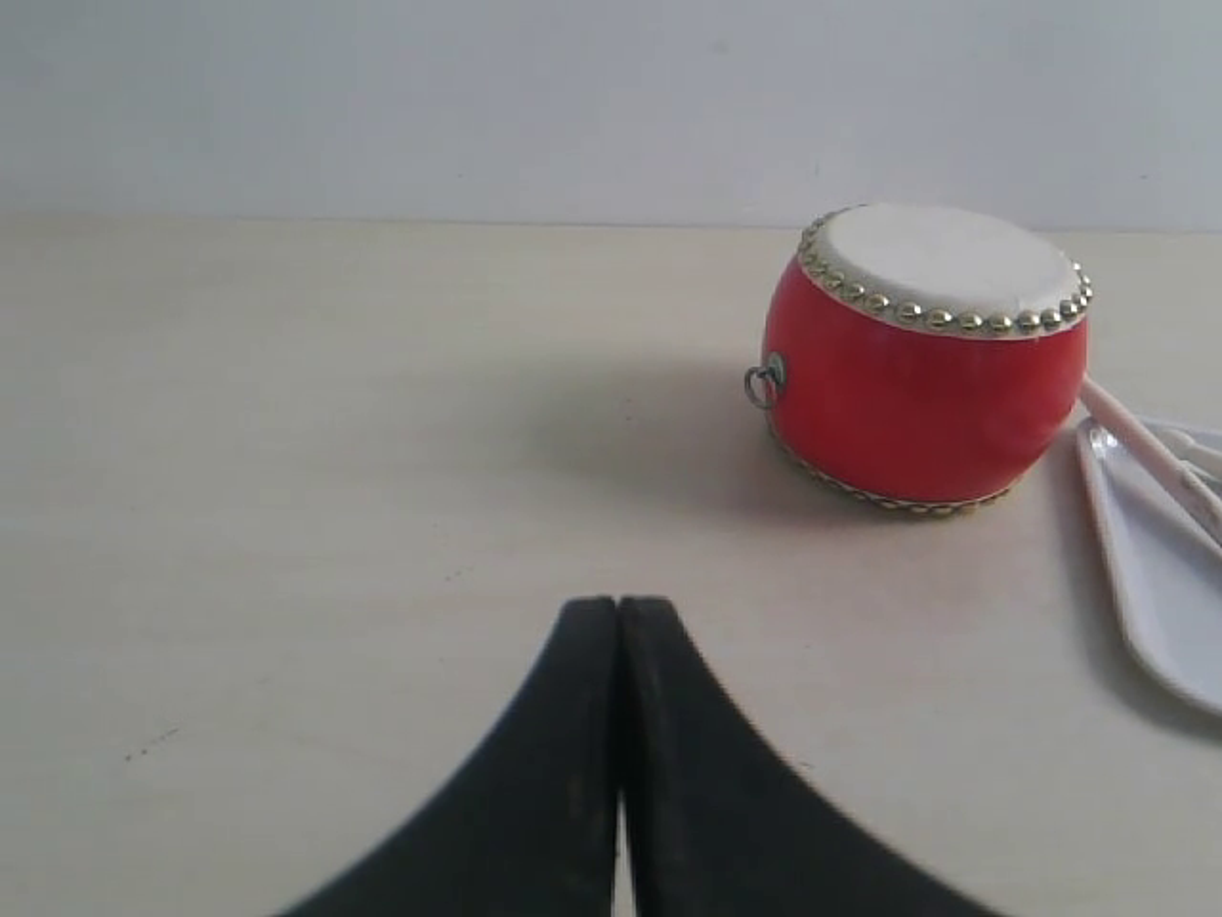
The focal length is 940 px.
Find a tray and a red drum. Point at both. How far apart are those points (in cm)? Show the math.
Tray: pixel (1165, 564), depth ~ 40.6 cm
Red drum: pixel (919, 377), depth ~ 37.8 cm
Difference in the image plane ~ 13.8 cm
Depth difference = 40.6 - 37.8 = 2.8 cm
Total distance = sqrt(difference in the image plane**2 + depth difference**2) = sqrt(13.8**2 + 2.8**2) = 14.1 cm
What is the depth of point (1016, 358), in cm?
37.3
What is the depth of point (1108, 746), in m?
0.329
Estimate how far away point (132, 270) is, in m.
0.583
